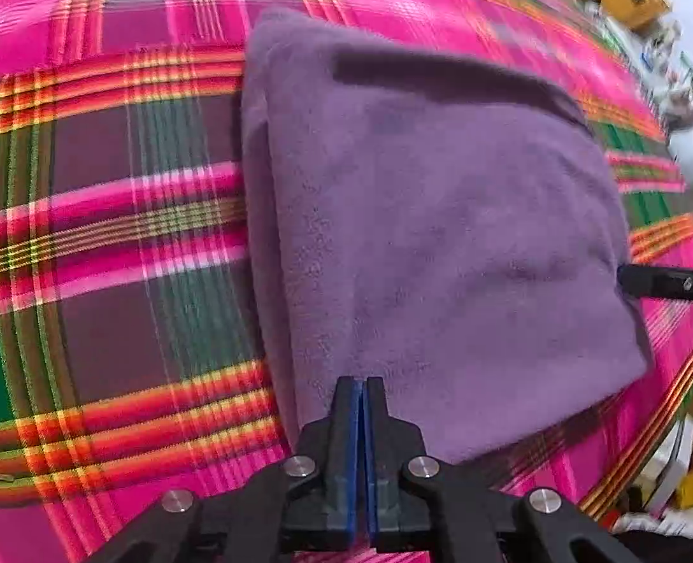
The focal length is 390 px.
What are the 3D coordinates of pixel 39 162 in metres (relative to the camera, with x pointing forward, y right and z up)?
(0.111, -0.119, 0.046)

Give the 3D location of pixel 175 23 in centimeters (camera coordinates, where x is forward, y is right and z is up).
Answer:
(14.5, -8.3, 12.3)

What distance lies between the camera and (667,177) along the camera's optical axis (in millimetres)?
338

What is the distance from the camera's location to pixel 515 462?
6.23 inches

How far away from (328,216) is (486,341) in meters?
0.070

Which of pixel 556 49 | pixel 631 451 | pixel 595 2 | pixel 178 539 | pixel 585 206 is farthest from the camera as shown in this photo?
pixel 595 2

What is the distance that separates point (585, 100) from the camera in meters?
0.279

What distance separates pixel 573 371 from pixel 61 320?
19.7cm

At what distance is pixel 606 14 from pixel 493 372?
5.348ft

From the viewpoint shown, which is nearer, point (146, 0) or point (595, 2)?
point (146, 0)

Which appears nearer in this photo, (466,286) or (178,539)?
(178,539)

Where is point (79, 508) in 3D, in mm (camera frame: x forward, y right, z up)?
(93, -92, -77)

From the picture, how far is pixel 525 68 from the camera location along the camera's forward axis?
246 mm

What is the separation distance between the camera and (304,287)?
111mm

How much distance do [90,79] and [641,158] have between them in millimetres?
460

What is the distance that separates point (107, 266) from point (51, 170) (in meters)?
0.048

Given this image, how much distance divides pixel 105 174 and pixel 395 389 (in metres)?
0.128

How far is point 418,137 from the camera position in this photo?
0.424 feet

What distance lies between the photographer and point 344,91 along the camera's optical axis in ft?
0.380

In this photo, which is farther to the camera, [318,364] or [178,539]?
[318,364]

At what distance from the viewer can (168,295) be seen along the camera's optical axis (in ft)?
0.405

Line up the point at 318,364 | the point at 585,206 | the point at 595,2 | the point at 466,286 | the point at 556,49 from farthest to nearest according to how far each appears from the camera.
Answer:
the point at 595,2 > the point at 556,49 > the point at 585,206 > the point at 466,286 > the point at 318,364

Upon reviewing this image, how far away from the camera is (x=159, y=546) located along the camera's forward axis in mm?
45
